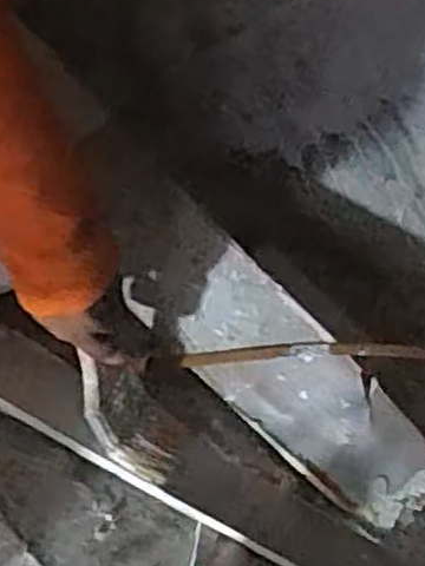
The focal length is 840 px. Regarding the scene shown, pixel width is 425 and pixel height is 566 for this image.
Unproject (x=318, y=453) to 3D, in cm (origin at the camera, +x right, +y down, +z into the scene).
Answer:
(9.0, 14.6, 70.9)

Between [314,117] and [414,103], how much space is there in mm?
122

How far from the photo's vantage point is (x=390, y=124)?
892mm

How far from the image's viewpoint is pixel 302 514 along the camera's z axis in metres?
0.69

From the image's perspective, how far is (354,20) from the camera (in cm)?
83.6

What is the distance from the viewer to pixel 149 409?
670 mm

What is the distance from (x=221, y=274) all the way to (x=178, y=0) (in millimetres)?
242

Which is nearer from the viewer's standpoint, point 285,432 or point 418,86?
point 285,432

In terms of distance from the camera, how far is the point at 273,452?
726mm

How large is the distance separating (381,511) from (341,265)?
30.8 cm

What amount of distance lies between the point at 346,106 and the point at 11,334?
1.360 ft

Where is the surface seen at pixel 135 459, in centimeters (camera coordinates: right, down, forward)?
(-5.8, 13.4, 63.4)

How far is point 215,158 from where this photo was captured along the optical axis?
0.85 m

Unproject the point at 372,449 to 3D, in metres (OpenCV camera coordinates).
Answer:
(0.138, 0.144, 0.713)

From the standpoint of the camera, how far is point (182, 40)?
0.78m

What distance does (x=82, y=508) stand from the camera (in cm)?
61.7

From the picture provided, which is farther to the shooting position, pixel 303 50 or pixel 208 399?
pixel 303 50

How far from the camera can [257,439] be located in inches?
28.45

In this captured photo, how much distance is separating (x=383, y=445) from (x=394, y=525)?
77 mm

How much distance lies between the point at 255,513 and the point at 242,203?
34.3 centimetres
